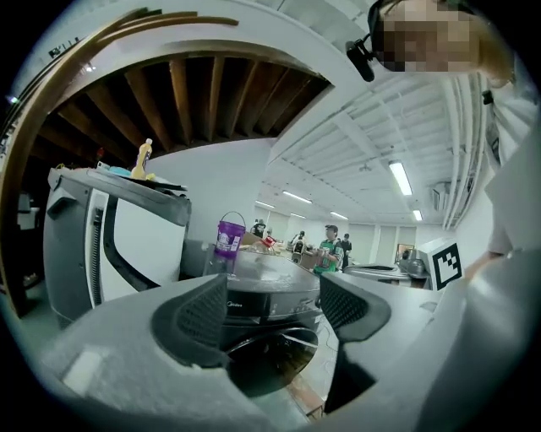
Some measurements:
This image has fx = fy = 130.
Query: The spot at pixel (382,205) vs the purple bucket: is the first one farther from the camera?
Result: yes
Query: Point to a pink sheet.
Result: I don't see a pink sheet.
